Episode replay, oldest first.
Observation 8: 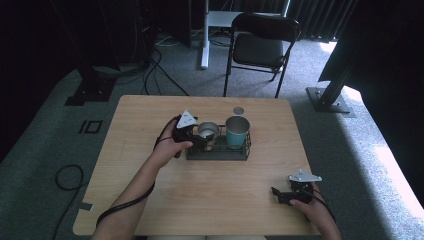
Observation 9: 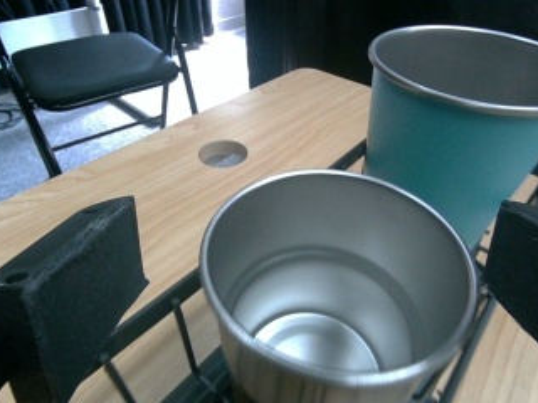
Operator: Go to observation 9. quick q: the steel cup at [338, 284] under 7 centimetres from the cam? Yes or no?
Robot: No.
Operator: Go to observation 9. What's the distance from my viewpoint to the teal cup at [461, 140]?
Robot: 12.5 centimetres.
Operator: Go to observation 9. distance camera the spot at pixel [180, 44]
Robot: 106.2 centimetres.
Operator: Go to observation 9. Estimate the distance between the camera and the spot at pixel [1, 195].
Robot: 127.2 centimetres.
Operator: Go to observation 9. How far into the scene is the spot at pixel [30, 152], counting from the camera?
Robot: 147.3 centimetres.
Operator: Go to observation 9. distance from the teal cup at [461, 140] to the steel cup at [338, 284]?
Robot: 7.7 centimetres.
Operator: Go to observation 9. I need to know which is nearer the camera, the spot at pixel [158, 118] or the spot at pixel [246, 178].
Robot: The spot at pixel [246, 178].
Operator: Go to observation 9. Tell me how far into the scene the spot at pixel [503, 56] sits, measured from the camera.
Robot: 16.7 centimetres.
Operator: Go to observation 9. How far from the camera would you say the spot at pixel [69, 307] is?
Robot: 6.6 centimetres.
